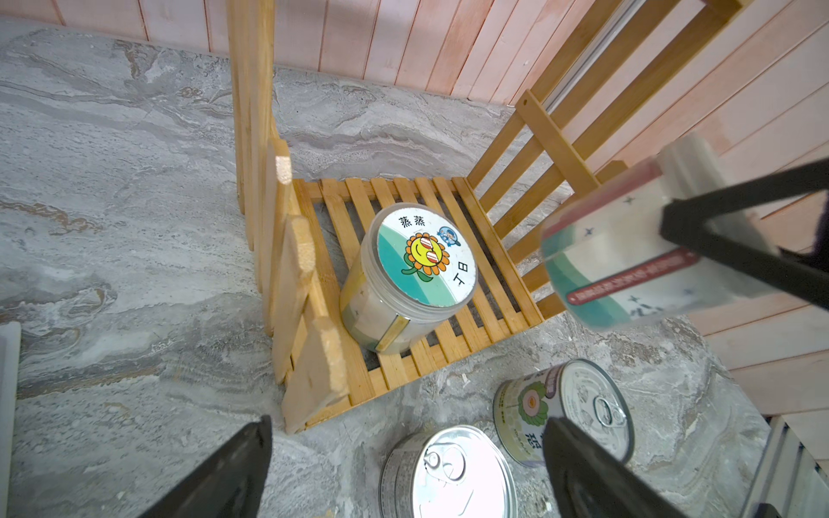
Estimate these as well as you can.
Prompt: To center the gripper on the sunflower-sticker lid, go left or right?
(1) right
(2) left
Response: (1) right

Prompt: Vertical misalignment, gripper frame, to the sunflower-sticker lid: how much and which way?
Response: Up by 0.3 inches.

Prompt: Quick one: depth of the sunflower-sticker lid?
(1) 11.3 inches
(2) 7.7 inches
(3) 24.7 inches
(4) 16.7 inches
Response: (2) 7.7 inches

Prompt: fingertips—the sunflower jar near <412, 276> distance?
(1) 7.6 inches
(2) 1.9 inches
(3) 3.8 inches
Response: (3) 3.8 inches

